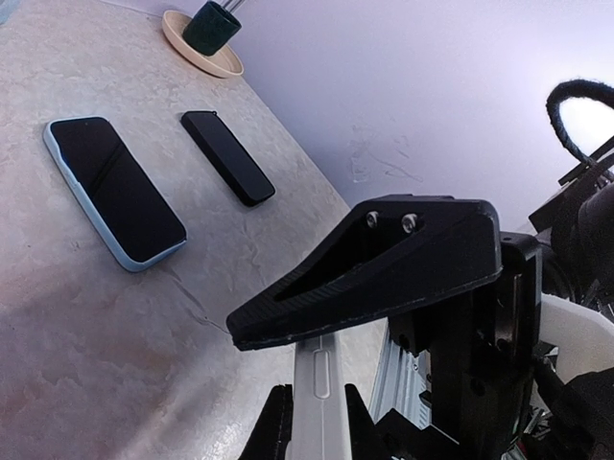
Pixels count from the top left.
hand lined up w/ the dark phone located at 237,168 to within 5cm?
Nope.
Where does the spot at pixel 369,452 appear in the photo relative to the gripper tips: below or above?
The spot at pixel 369,452 appears below the gripper tips in the photo.
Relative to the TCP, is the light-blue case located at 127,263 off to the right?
Nope.
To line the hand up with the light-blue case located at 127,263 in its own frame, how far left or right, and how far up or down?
Move 12.9cm left and 2.9cm down.
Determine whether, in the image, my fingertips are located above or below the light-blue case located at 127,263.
The fingertips appear below the light-blue case located at 127,263 in the image.
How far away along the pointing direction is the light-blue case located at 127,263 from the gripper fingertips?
Still 12.3cm.
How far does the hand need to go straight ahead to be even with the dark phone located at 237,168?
Still 34.1cm.
